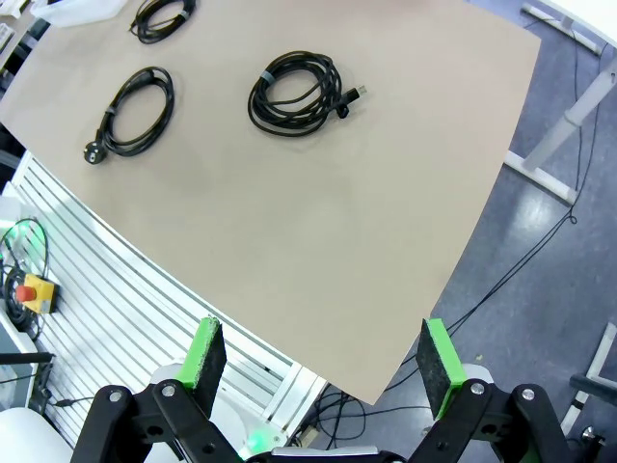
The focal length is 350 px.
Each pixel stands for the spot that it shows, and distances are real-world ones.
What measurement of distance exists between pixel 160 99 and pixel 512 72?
549 mm

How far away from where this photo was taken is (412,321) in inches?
14.96

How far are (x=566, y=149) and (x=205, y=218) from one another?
1.488 metres

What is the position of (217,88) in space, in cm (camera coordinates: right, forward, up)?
(-14.2, 49.1, 22.9)

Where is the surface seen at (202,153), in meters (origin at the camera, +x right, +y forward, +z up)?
(-0.152, 0.472, 0.119)

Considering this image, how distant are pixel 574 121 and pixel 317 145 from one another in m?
0.850

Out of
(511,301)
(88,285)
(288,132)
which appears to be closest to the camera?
(288,132)

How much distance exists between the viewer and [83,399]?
60.6cm

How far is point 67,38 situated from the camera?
0.644 metres

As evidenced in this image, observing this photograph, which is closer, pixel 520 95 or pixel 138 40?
pixel 520 95

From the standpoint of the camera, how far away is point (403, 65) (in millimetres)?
439

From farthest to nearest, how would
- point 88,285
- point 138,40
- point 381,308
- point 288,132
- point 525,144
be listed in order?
1. point 525,144
2. point 88,285
3. point 138,40
4. point 288,132
5. point 381,308

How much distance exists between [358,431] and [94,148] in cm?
125.1

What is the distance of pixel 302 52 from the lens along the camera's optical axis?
0.446 m

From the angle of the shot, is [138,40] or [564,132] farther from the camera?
[564,132]

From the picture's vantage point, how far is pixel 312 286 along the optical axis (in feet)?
1.343

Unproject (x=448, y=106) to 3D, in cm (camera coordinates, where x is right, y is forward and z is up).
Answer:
(18.3, 41.6, 17.3)

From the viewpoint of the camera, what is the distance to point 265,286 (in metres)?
0.420

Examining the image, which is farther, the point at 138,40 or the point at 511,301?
the point at 511,301

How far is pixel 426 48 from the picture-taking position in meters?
0.437

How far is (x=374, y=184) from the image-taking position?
417 mm

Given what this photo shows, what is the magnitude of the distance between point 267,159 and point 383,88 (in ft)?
0.605

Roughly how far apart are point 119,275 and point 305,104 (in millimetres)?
497
